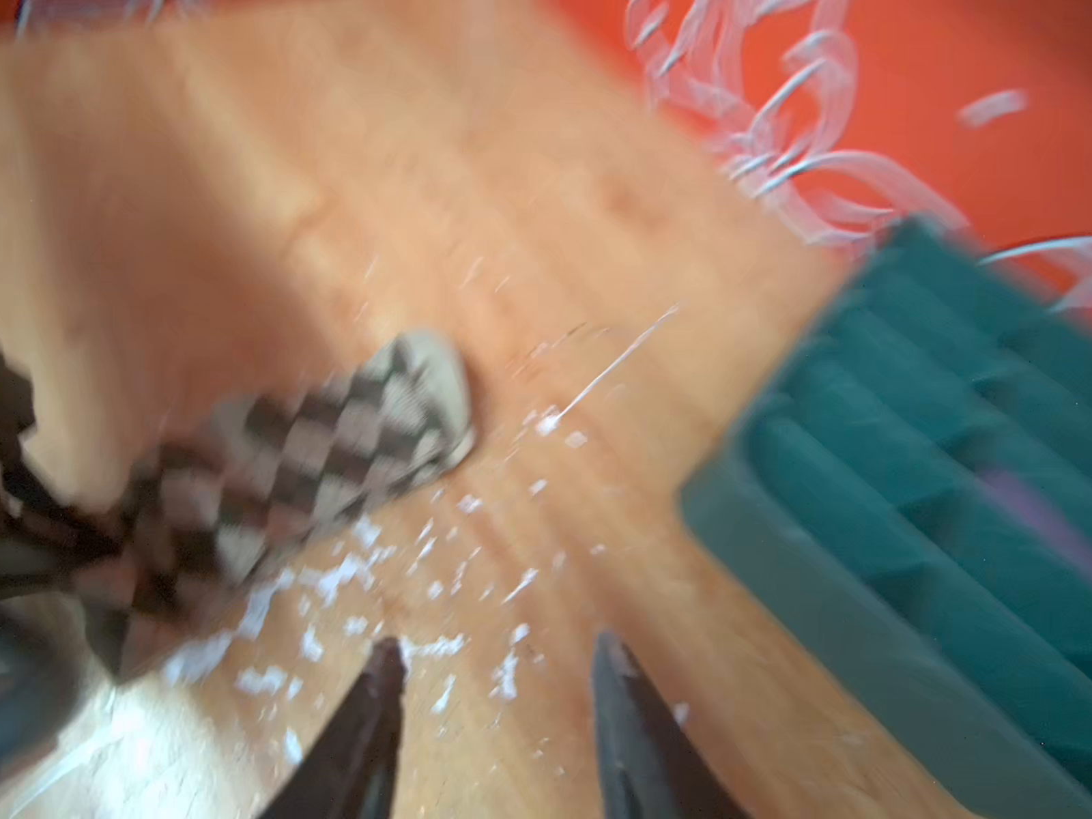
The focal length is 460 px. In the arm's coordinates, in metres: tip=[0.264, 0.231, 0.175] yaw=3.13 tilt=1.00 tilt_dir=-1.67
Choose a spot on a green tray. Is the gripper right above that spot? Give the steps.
Green tray: at (1000, 661)
Where the gripper would land: (454, 675)
Error right in the picture ≈ 0.285 m
Error up in the picture ≈ 0.002 m
Picture right, in the arm's axes = (cos(yaw), sin(yaw)) = (cos(3.13), sin(3.13)) = (-1.000, 0.012)
Picture up, in the arm's axes = (-sin(yaw), cos(yaw)) = (-0.012, -1.000)
Move = error right × picture right + error up × picture up = 0.285 × (-1.000, 0.012) + 0.002 × (-0.012, -1.000) = (-0.285, 0.001) m
Target = tip + move = (0.264, 0.231) + (-0.285, 0.001) = (-0.021, 0.232) m
Length of the move = √((-0.285)² + 0.001²) = 0.285 m
Lined up (within 0.02 m)? 0.285 ≥ 0.02, so no
